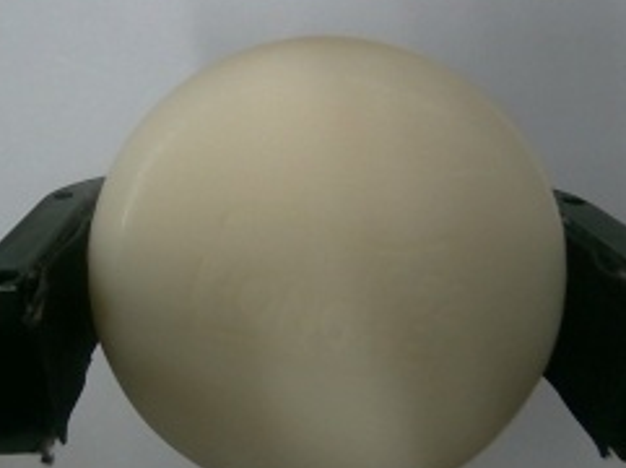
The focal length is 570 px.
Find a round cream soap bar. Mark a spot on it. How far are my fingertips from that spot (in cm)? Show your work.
Where the fingertips would meet: at (295, 232), depth ≈ 11.2 cm
Round cream soap bar: at (325, 258), depth ≈ 7.2 cm
Forward = object depth - fingertip depth = 7.2 - 11.2 = -4.0 cm
Right of the fingertips ≈ 0.1 cm
Down from the fingertips ≈ 0.0 cm
Total distance = √(forward² + right² + down²) = √((-4.0)² + 0.1² + 0.0²) = 4.0 cm
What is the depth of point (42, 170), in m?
0.16
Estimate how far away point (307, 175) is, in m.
0.07
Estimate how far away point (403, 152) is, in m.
0.07
